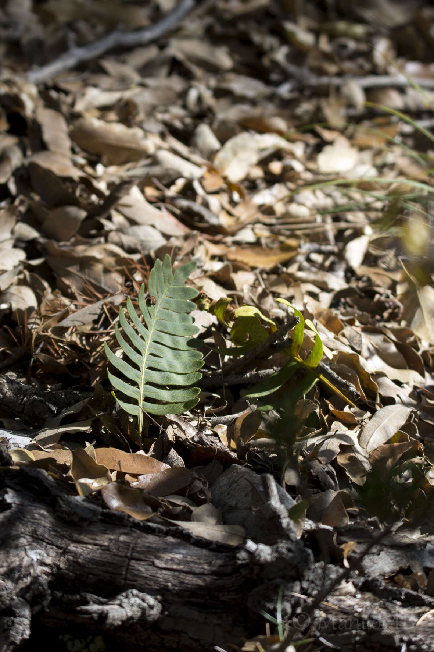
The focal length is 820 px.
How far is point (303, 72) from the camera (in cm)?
104.9
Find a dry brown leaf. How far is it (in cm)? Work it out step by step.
Pixel: (111, 141)
Opposite edges: (71, 130), (153, 151)
Size in pixels = sqrt((153 - 71)^2 + (151 - 130)^2) = 85 px
Physical size ≈ 8.4 cm
Distance = focal length * physical size / size in pixels = 820 * 8.4 / 85 = 81.0 cm
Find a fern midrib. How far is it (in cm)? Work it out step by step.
Pixel: (144, 362)
Opposite edges: (140, 438), (161, 274)
Size in pixels = sqrt((161 - 140)^2 + (438 - 274)^2) = 165 px
Physical size ≈ 10.8 cm
Distance = focal length * physical size / size in pixels = 820 * 10.8 / 165 = 53.7 cm
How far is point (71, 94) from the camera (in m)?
0.874
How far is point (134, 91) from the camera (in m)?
0.905
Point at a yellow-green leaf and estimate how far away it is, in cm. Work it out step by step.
Pixel: (296, 329)
Opposite edges: (284, 298), (298, 354)
Size in pixels = sqrt((298 - 284)^2 + (354 - 298)^2) = 58 px
Physical size ≈ 3.7 cm
Distance = focal length * physical size / size in pixels = 820 * 3.7 / 58 = 52.3 cm
